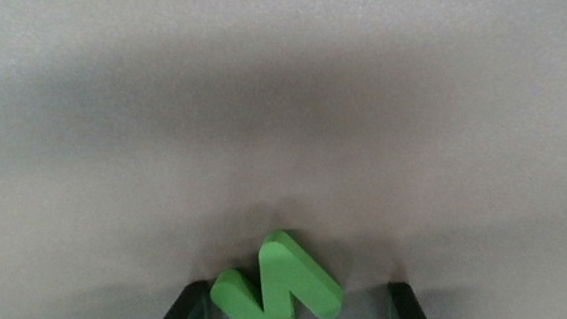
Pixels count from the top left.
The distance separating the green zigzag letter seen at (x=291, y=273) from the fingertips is 0.028 m.
